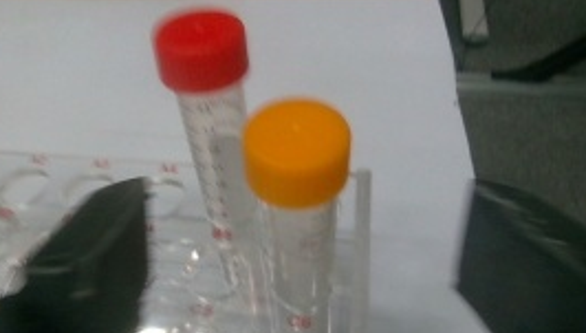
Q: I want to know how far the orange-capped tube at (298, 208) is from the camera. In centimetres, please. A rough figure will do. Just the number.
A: 9
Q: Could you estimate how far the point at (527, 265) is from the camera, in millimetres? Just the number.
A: 76
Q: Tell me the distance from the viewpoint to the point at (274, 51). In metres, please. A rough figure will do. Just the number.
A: 0.33
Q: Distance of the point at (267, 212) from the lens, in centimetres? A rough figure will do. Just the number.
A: 10
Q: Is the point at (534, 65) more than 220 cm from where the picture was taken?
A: No
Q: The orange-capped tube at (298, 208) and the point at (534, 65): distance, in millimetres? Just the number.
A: 1289
